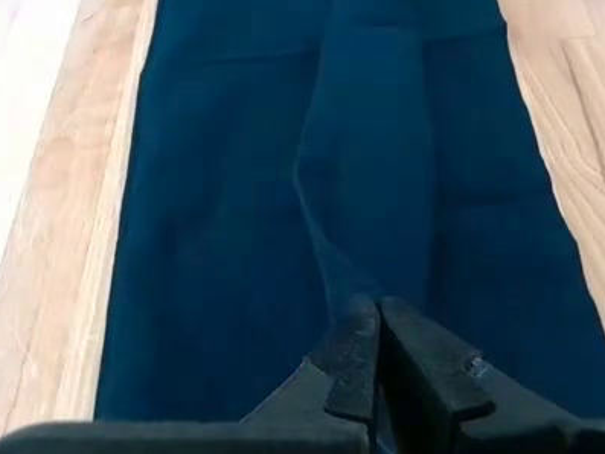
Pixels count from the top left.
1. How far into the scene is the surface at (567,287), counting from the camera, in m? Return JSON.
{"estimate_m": 0.209}
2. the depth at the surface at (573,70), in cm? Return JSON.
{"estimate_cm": 27.0}
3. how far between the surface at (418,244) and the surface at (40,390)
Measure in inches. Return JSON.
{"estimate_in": 7.2}
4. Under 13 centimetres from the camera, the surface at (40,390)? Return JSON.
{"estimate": false}
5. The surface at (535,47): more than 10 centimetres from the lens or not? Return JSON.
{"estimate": true}
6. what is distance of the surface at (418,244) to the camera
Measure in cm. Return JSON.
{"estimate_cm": 22.7}
